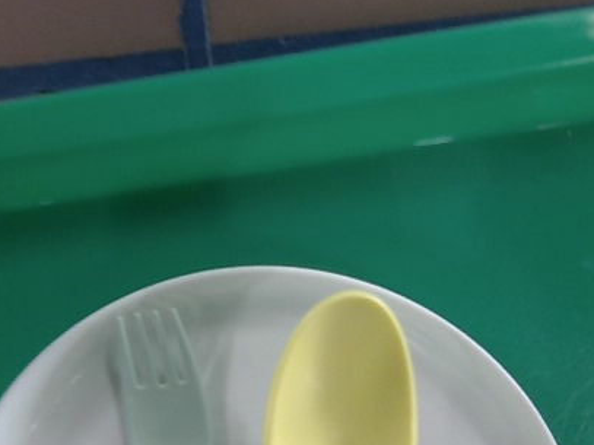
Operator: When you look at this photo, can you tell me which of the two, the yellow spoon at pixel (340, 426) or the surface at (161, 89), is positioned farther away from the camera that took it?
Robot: surface at (161, 89)
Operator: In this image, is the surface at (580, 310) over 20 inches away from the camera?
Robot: no
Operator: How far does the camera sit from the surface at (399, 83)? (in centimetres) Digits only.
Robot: 18.1
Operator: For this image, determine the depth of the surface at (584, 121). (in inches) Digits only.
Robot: 8.3
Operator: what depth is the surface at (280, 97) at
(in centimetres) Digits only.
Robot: 18.1
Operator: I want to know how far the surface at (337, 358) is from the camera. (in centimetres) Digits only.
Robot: 15.9
